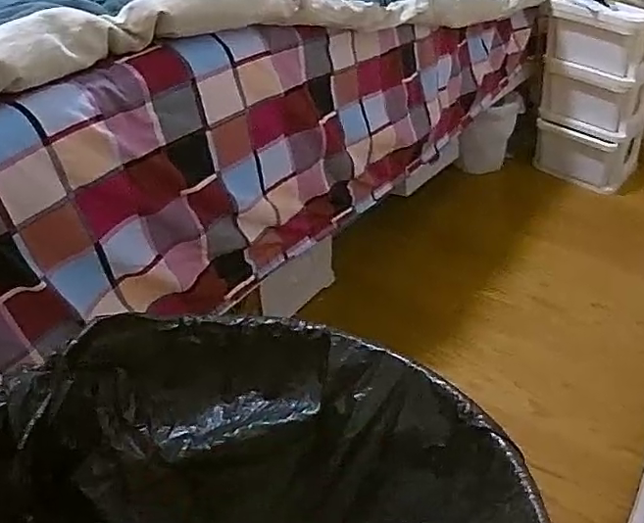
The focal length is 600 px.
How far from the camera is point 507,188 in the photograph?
5.274 feet

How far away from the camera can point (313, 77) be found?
0.832m

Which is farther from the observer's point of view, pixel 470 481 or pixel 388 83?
pixel 388 83

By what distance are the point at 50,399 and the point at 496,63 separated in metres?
1.359

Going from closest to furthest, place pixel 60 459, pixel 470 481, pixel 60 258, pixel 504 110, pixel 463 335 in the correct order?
1. pixel 470 481
2. pixel 60 459
3. pixel 60 258
4. pixel 463 335
5. pixel 504 110

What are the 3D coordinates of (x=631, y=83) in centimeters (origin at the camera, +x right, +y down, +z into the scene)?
(82.0, -50.9, 142.2)

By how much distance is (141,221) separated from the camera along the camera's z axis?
63.2 cm

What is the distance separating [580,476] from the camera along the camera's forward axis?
851 mm

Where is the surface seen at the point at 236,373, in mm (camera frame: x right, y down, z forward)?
(-43, 56, 300)

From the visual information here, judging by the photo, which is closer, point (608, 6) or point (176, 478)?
point (176, 478)

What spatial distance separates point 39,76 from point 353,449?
17.78 inches

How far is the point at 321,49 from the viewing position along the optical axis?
2.736 ft

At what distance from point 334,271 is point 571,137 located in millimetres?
815

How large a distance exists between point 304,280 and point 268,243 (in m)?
0.351

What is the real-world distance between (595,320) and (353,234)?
1.894 ft

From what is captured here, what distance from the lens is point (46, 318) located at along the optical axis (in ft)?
1.794

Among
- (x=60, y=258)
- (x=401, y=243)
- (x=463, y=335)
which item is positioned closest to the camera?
(x=60, y=258)

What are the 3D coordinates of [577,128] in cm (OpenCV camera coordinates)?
(70.7, -39.4, 155.9)

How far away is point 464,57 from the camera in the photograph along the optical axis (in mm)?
1222

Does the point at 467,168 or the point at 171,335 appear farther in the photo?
the point at 467,168

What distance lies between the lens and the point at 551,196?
1.575 m

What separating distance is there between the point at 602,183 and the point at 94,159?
1.437 meters

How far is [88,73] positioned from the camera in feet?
1.843
